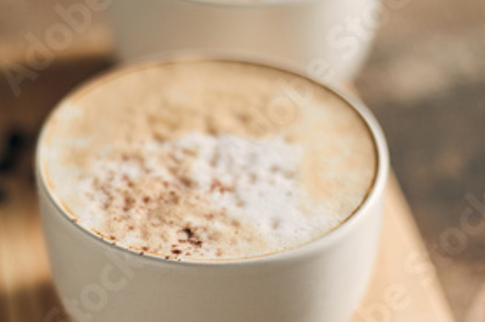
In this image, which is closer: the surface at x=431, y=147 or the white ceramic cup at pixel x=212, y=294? white ceramic cup at pixel x=212, y=294
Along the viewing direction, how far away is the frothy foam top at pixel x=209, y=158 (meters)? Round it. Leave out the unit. 0.44
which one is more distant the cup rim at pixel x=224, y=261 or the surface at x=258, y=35 surface at x=258, y=35
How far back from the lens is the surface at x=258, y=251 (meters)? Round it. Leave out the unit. 0.40
